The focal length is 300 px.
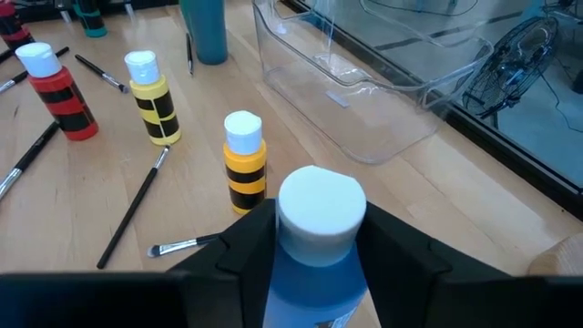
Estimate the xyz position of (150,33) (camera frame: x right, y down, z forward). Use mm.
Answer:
(-247, -227, 521)

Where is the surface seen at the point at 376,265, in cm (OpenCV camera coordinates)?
(2.5, 3.1, 8.7)

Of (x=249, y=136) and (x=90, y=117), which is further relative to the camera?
(x=90, y=117)

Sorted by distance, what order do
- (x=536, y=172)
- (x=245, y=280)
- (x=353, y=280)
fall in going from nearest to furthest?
(x=245, y=280) → (x=353, y=280) → (x=536, y=172)

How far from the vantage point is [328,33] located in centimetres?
48.9

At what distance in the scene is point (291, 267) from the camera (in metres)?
0.097

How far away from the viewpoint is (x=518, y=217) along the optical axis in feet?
0.944

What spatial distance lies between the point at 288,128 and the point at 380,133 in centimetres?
11.6

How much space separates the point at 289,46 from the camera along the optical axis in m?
0.333

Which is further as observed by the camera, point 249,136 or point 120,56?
point 120,56

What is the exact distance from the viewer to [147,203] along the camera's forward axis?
277mm

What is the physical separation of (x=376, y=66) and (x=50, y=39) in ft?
1.762

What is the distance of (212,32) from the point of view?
16.69 inches

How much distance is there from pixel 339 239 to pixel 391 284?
18 mm

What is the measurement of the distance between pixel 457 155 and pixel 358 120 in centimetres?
13.9

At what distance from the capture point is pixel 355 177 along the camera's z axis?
31.4 cm

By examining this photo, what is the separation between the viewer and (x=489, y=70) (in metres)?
1.677
